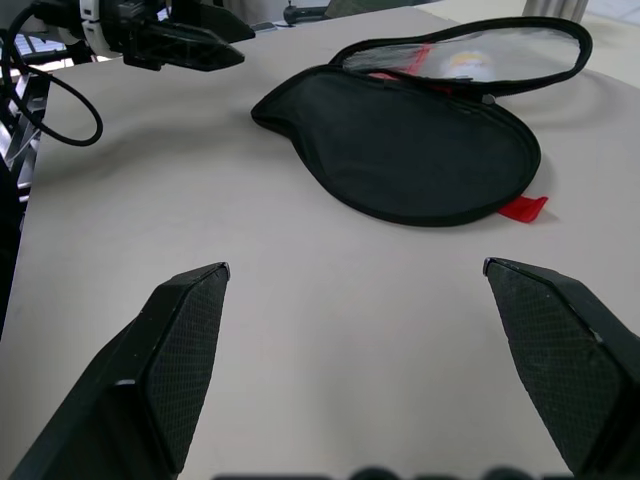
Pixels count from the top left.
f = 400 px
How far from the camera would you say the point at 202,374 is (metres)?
0.082 metres
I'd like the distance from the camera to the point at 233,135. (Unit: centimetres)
36.4 centimetres
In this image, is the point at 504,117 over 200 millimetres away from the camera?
yep
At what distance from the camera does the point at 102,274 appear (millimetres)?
251 millimetres
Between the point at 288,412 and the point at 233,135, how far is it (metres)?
0.263 metres
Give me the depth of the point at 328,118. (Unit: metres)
0.358 metres
